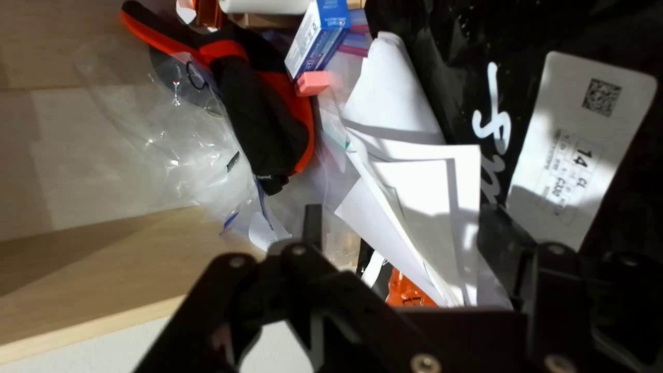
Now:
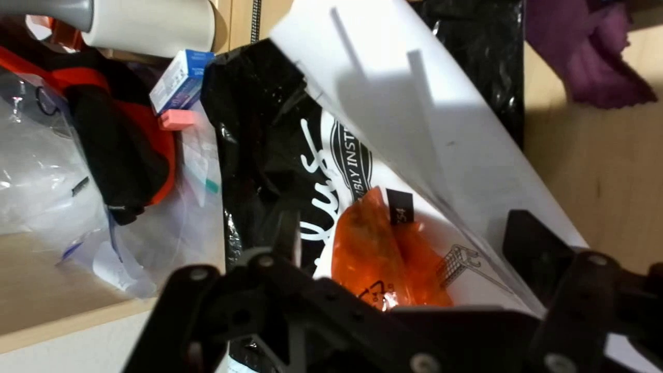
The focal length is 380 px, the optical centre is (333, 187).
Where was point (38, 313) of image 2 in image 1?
hidden
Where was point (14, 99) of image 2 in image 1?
[174, 84]
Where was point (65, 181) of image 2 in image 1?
[220, 158]
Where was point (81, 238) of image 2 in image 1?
[237, 209]
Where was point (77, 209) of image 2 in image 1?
[232, 182]
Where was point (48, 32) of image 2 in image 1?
[194, 14]
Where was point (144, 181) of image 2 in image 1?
[286, 149]
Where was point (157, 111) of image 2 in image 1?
[293, 76]
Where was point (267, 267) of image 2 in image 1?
on the gripper
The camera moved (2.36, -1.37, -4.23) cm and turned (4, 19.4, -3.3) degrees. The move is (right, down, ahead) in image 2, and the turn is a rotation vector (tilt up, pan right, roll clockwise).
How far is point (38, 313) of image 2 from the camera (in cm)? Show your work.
Match in image 1: hidden, so can't triangulate
Depth: about 37.0 cm
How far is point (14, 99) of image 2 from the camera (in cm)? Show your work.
Match in image 1: (174, 84)
Lens distortion: small
Without the rotation = (174, 84) rotated by (-4, -19.4, 3.3) degrees = (3, 76)
Disparity in y = 76 - 99 = -23 px
Pixels from centre = 76 - 187 = -111 px
Depth = (focal length * move down - pixels from centre * move ahead) / disparity = (380 * (-1.37) - (-111) * (-4.23)) / (-23) = (-520.6 - 469.53) / (-23) = -990.13 / (-23) = 43.0 cm
